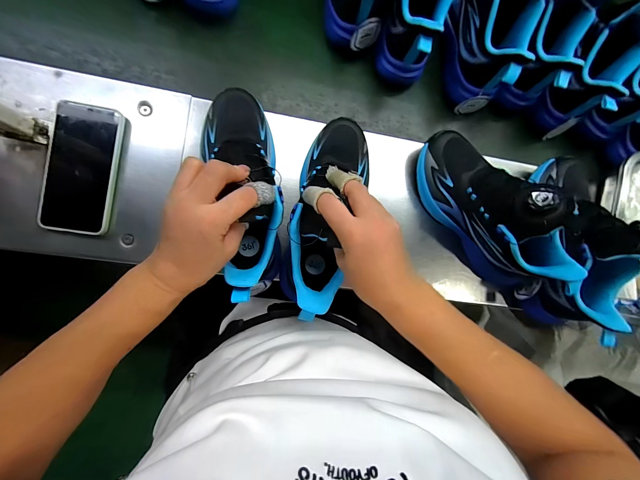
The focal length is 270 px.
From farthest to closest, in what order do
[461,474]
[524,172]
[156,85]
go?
[524,172] → [156,85] → [461,474]

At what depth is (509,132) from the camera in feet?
1.54

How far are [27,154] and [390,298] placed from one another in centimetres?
46.6

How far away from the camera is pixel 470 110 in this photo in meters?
0.44

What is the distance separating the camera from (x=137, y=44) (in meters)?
0.38

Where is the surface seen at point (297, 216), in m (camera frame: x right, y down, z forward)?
(-0.023, -0.025, 0.279)

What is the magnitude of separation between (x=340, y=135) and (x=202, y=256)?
22.3 centimetres

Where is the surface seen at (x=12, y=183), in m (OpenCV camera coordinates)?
(-0.384, -0.070, 0.335)

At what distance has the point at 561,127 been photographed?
17.02 inches

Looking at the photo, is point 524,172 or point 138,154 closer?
point 138,154

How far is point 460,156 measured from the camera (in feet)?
1.19

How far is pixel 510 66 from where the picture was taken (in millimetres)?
349

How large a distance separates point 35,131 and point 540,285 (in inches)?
27.82

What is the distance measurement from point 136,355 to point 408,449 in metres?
0.33

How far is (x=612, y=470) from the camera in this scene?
0.19 metres

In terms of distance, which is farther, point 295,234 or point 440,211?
point 440,211

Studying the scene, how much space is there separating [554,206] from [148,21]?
0.57m

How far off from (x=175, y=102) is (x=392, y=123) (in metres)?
0.32

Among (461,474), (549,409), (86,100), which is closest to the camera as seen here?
(461,474)

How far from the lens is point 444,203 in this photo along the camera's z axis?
382 mm

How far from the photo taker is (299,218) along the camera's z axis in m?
0.28

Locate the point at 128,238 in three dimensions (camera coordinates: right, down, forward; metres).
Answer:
(-0.252, -0.002, 0.353)

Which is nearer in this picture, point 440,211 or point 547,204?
point 547,204
